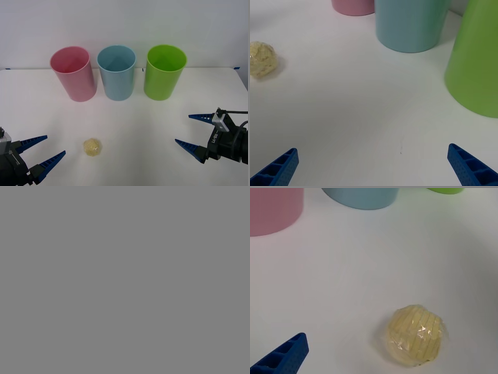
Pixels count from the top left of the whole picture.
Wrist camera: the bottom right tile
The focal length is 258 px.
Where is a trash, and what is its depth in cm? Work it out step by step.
Pixel: (416, 335)
Edges: (398, 361), (429, 311)
Size in the image = √((429 − 398)² + (361 − 311)²) = 59 px
Actual size ≈ 6.6 cm
Distance from the camera = focal length × actual size / size in the image = 258 × 6.6 / 59 = 28.9 cm
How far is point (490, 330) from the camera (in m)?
0.377
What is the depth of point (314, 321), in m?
0.312
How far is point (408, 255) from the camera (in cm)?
42.8
